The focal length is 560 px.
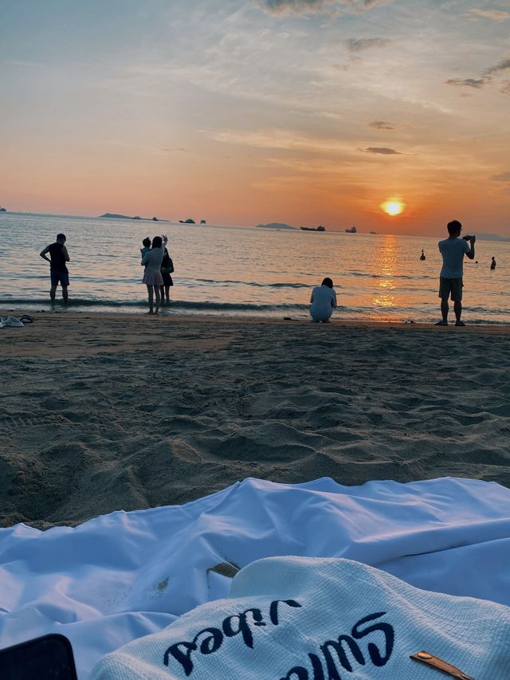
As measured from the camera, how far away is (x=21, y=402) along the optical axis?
491 cm

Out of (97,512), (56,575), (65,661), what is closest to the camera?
(65,661)

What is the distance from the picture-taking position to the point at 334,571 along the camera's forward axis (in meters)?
1.67

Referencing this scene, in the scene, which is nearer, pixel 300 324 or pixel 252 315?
pixel 300 324

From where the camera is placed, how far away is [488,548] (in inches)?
84.5

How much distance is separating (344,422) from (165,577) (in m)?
2.40

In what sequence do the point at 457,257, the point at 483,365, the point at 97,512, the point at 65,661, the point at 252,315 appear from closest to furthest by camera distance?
the point at 65,661 → the point at 97,512 → the point at 483,365 → the point at 457,257 → the point at 252,315

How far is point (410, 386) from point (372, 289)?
839 inches

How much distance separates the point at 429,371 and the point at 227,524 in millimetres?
4242

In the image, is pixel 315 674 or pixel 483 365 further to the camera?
pixel 483 365

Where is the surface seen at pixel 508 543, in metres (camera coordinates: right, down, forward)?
(0.98, 0.79, 2.16)

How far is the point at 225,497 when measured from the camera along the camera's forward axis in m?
2.93

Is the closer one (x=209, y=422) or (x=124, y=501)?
(x=124, y=501)

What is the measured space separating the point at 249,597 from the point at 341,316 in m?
16.5

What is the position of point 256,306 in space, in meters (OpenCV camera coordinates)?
(0.04, -1.11, 18.44)

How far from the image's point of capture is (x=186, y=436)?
162 inches

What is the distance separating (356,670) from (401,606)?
9.1 inches

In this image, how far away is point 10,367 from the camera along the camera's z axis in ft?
20.9

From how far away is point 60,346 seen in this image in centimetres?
805

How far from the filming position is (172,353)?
746cm

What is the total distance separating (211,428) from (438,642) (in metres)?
2.99

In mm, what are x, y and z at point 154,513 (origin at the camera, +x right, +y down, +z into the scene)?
(-519, 902, 2891)

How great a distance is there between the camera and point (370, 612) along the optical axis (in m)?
1.54
